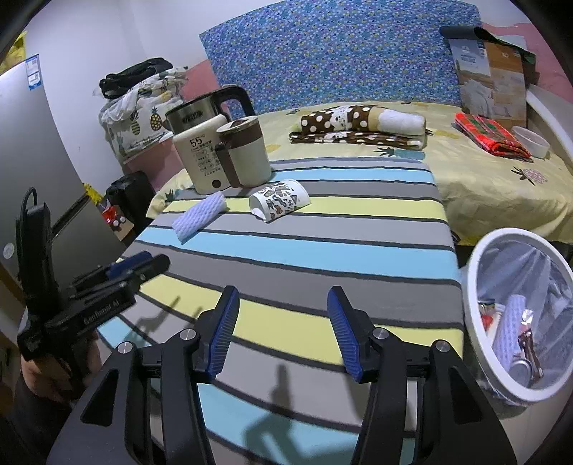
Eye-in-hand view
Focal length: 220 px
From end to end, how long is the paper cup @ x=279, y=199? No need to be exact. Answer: 10 cm.
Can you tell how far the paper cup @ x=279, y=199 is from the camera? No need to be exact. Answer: 34 cm.
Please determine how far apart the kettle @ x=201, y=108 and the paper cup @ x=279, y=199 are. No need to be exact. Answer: 27 cm.
